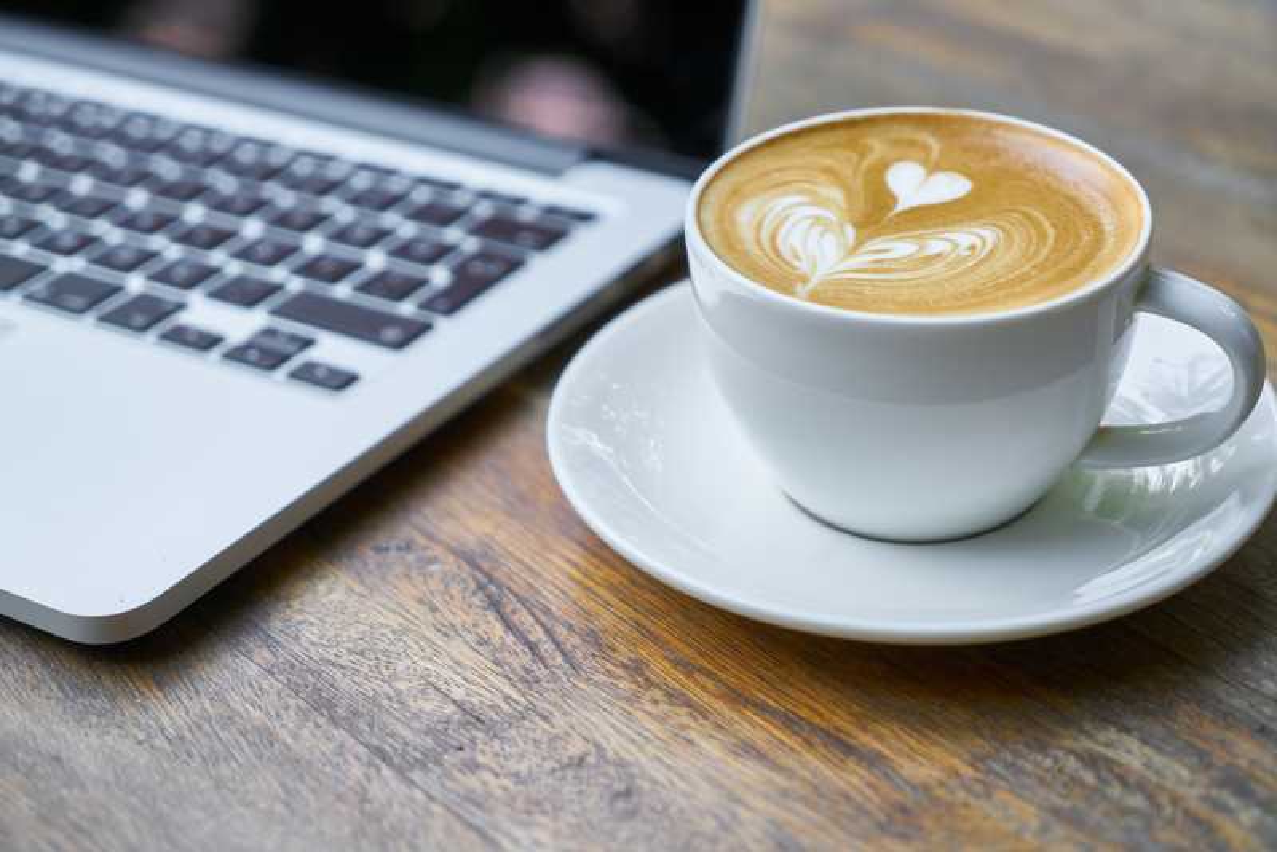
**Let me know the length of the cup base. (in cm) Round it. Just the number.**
5

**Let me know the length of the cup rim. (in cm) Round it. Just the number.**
9

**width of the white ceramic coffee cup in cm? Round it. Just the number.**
9

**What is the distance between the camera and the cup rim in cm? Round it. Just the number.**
40

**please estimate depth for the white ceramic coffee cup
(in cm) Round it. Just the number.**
41

